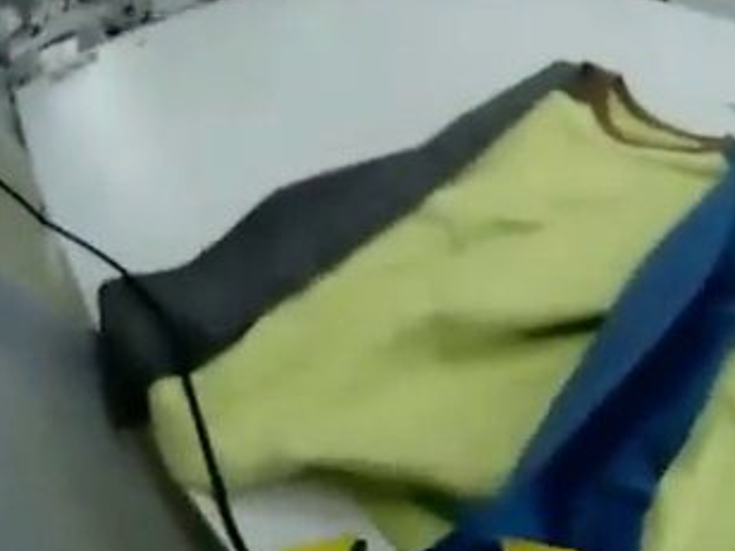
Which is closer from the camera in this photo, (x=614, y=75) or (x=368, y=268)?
(x=368, y=268)

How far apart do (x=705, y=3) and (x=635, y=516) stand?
244.3 centimetres

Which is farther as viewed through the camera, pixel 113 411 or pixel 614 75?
pixel 614 75

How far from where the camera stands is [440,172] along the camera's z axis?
11.98 inches

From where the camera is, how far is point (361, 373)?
207 mm

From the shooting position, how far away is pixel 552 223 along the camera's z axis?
27.3 cm

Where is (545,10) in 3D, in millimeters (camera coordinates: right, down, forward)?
(298, -478, 771)

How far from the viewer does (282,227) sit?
0.978 feet

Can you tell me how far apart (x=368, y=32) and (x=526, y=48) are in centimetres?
26.1

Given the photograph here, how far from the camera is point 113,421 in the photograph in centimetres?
22.1

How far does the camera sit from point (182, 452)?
19.2cm

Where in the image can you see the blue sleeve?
(626, 387)

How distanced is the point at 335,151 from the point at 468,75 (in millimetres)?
207

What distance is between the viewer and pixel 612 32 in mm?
641

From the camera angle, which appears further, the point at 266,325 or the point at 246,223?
the point at 246,223

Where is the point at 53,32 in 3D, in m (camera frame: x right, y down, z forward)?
(-3.481, -2.704, 4.293)

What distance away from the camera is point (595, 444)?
149 mm

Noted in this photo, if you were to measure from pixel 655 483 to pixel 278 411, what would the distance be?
147 mm
